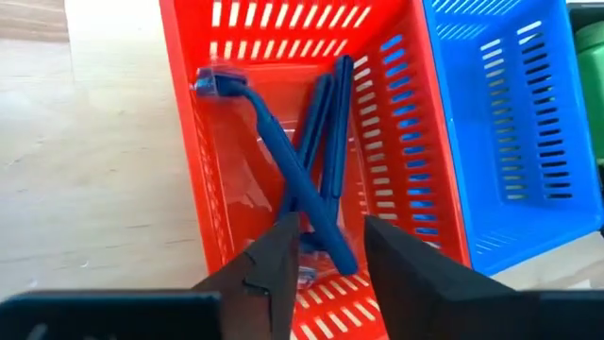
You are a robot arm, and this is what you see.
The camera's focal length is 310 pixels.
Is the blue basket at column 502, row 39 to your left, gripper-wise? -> no
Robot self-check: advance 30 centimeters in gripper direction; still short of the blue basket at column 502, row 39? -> no
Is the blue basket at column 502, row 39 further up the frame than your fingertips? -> yes
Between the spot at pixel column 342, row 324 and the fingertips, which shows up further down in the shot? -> the spot at pixel column 342, row 324
